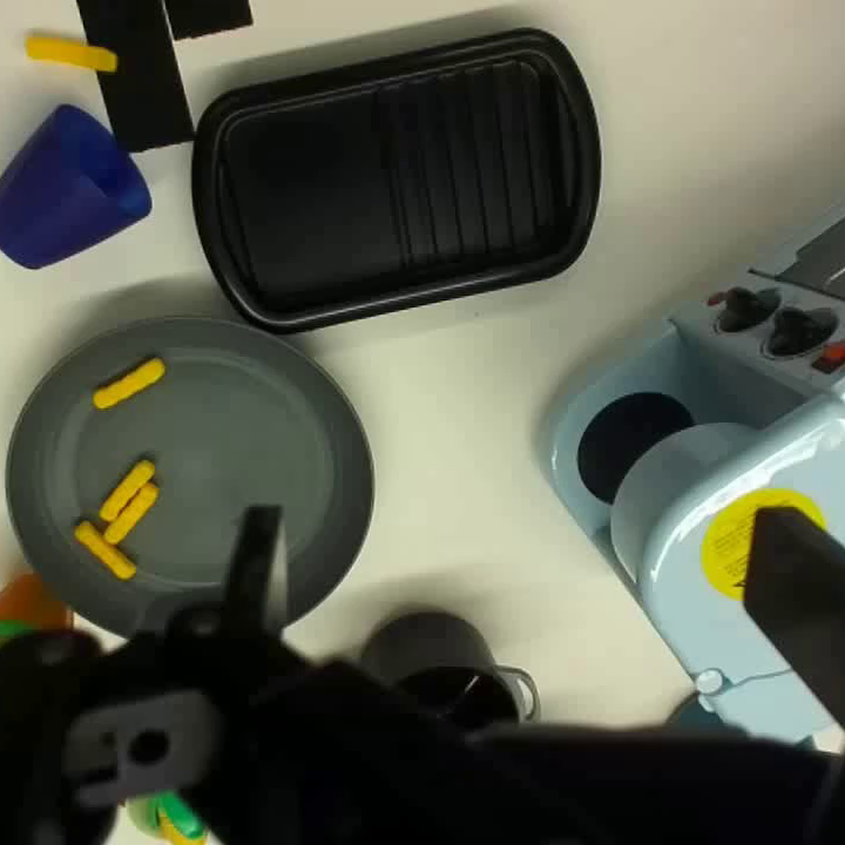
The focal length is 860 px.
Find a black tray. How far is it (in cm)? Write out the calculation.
Position in the image: (397, 171)
Edges: (197, 225), (597, 140)
Apparent size = √((597 − 197)² + (225 − 140)²) = 409 px
Actual size ≈ 25.9 cm
Distance = focal length × actual size ÷ apparent size = 860 × 25.9 ÷ 409 = 54.5 cm
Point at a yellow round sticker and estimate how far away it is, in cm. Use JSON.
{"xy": [725, 541], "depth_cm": 43.9}
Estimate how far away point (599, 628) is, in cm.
70.4
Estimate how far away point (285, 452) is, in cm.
61.9
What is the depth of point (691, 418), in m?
0.593
